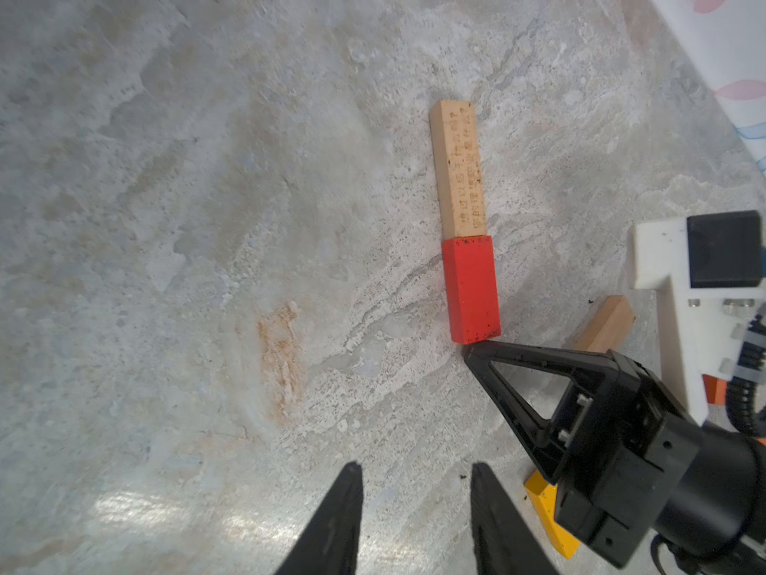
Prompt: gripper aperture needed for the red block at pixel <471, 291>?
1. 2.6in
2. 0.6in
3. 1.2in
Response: 3

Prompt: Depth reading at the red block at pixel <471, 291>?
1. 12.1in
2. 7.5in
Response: 2

